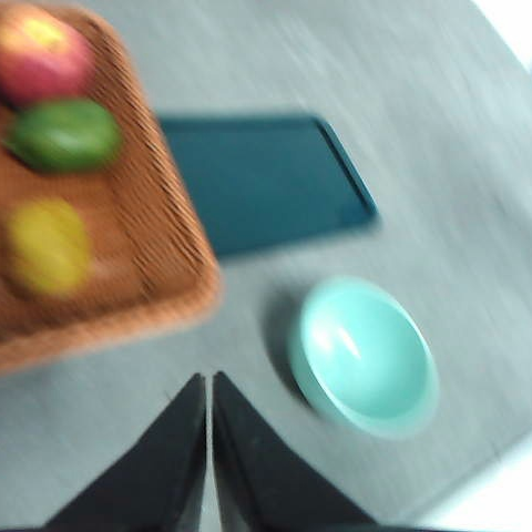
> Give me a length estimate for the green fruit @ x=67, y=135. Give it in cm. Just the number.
8.5
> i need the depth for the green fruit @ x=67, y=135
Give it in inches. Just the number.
14.4
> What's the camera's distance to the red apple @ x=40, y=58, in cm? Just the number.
36.7
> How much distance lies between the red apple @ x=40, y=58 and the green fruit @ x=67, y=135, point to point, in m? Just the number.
0.059
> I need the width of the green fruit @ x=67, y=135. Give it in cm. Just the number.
5.2
